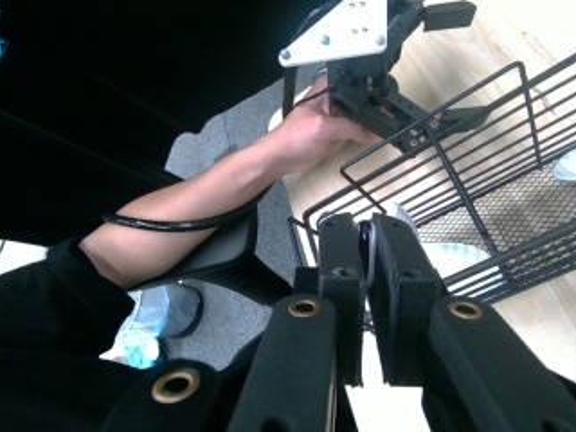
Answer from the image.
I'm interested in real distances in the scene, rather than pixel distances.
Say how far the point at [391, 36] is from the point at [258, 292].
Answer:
Close to 41.5 centimeters.
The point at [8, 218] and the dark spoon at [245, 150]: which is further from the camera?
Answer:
I'd need a view that shows the dark spoon, and this one doesn't.
